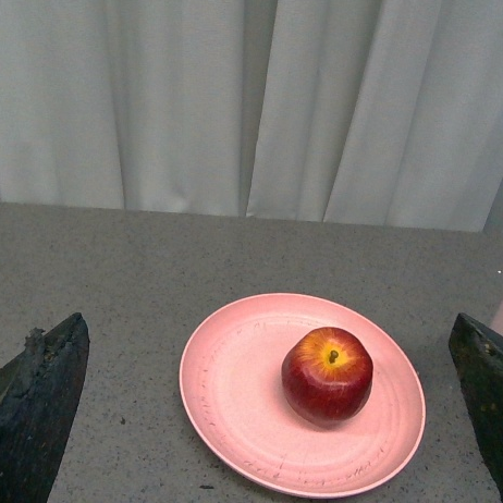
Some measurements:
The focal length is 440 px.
The plate at (x=236, y=405) and the apple at (x=328, y=367) sit about four inches from each other.
To grasp the apple, the gripper must open about three inches.
